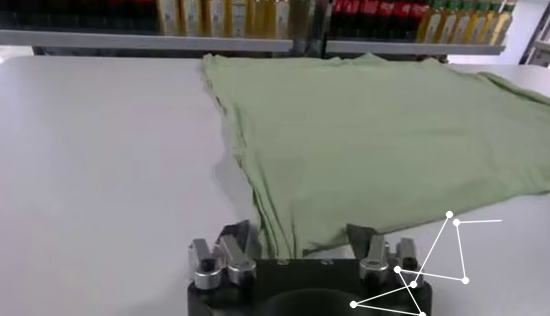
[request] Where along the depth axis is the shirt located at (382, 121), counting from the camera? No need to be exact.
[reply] 0.40 m
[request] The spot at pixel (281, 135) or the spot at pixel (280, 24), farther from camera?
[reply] the spot at pixel (280, 24)
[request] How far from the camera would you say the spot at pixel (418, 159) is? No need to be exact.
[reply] 0.33 m
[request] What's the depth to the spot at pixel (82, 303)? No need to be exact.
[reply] 0.18 m
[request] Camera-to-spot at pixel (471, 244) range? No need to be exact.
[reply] 0.23 m
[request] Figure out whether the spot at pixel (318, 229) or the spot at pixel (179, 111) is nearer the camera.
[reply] the spot at pixel (318, 229)
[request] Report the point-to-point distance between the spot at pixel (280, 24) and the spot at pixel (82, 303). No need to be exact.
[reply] 1.02 m
